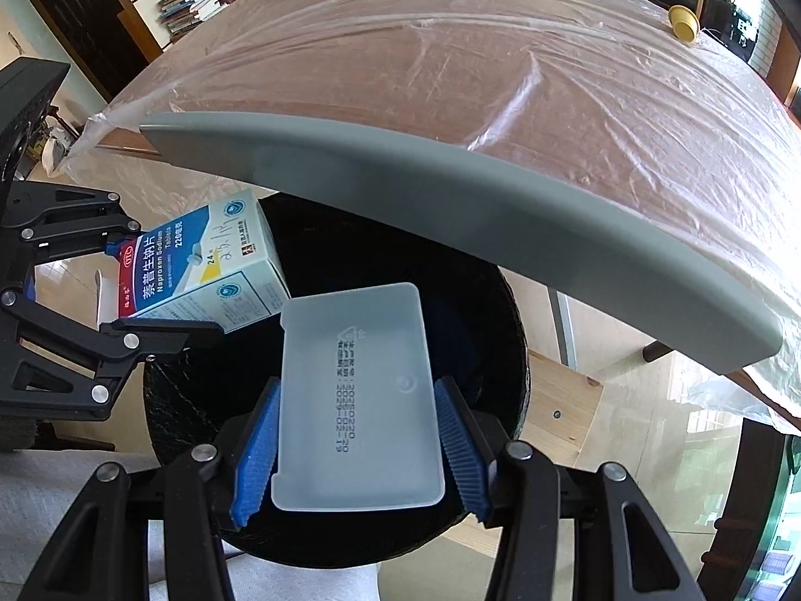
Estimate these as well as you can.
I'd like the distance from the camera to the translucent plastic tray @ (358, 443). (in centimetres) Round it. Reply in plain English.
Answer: From the viewpoint of this photo, the translucent plastic tray @ (358, 443) is 9 cm away.
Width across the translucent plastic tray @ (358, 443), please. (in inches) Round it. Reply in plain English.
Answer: The real-world width of the translucent plastic tray @ (358, 443) is close to 2 in.
